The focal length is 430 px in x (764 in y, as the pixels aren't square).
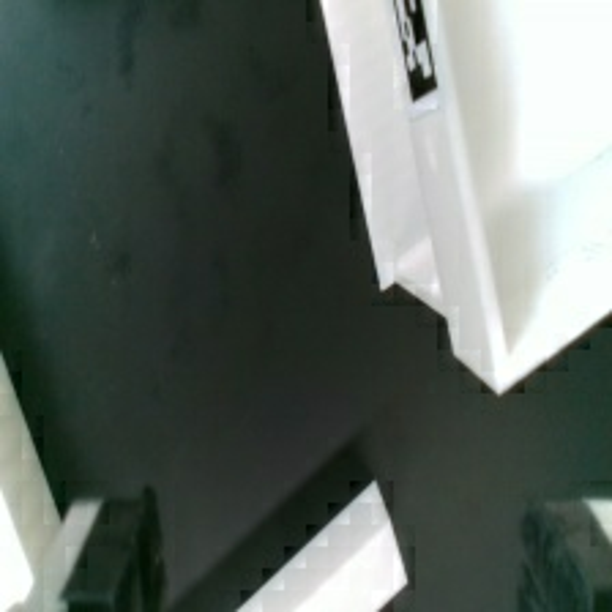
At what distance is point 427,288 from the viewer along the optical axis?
20.1cm

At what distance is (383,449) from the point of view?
0.24 meters

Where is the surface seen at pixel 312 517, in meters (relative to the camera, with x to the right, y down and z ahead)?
(0.001, 0.067, 0.238)

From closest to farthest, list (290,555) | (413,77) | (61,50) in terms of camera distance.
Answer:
(413,77) → (61,50) → (290,555)

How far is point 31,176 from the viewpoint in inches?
8.33

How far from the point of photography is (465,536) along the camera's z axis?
24.8cm

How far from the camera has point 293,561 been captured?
237 millimetres

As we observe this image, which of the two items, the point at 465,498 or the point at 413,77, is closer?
the point at 413,77

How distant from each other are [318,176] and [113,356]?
11.7 cm

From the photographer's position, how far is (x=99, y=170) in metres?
0.21

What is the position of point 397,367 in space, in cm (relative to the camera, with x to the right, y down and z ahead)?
(4.8, 2.0, 23.7)

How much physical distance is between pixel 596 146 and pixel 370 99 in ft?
0.36

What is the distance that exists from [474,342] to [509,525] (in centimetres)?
16.2

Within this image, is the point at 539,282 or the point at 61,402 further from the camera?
the point at 61,402

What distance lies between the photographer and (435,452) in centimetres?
24.2

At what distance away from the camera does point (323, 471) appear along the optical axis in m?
0.24

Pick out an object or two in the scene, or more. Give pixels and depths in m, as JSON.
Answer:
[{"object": "white strip", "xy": [323, 564], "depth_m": 0.219}]

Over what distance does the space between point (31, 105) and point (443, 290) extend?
199mm
